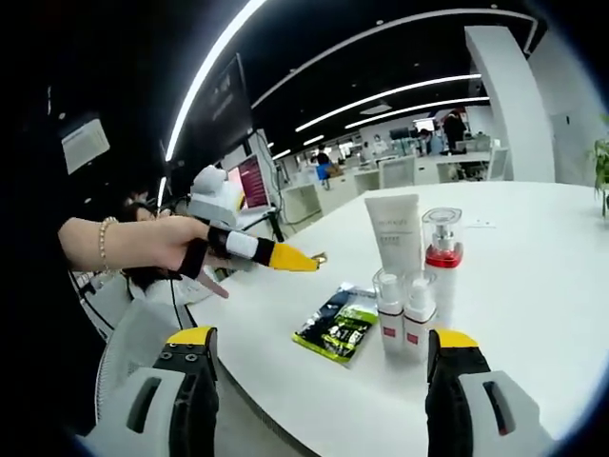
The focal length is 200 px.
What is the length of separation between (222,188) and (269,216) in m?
0.578

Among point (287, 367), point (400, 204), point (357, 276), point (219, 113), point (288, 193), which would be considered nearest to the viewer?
point (400, 204)

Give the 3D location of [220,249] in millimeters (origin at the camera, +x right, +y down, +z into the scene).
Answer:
(-121, 16, 231)

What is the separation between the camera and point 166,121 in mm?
2238

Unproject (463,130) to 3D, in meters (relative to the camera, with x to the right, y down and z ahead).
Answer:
(3.070, -2.217, 2.900)

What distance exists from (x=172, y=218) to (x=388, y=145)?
5517 millimetres

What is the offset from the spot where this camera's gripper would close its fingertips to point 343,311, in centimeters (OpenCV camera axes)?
(3.3, 7.0, 19.2)

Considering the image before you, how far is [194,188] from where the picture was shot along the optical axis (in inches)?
8.95

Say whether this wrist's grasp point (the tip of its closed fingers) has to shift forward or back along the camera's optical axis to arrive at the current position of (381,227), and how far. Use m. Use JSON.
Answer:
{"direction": "forward", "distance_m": 0.079}

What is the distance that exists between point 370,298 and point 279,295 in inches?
8.35

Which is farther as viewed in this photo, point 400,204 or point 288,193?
point 288,193

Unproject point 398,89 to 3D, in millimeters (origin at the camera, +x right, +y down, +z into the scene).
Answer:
(1908, -3445, 3472)

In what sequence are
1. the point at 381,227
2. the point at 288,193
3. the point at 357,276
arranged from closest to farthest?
the point at 381,227 → the point at 357,276 → the point at 288,193

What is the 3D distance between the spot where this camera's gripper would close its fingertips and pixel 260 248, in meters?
0.107

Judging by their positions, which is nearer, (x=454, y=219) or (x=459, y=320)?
(x=454, y=219)

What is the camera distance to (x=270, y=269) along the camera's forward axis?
0.590m

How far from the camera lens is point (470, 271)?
28.8cm

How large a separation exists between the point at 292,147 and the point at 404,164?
4252 mm

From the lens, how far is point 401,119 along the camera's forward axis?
14.908ft

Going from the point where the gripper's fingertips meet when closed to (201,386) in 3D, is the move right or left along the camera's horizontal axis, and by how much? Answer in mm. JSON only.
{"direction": "left", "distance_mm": 58}

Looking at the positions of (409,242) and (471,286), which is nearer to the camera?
(409,242)

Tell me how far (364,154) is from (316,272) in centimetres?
527.1

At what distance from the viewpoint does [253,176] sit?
2.627ft

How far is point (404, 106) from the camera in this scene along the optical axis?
4215mm

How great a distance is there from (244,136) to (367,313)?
26.77 inches

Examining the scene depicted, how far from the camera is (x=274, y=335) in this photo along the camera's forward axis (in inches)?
12.51

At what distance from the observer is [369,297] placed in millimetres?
333
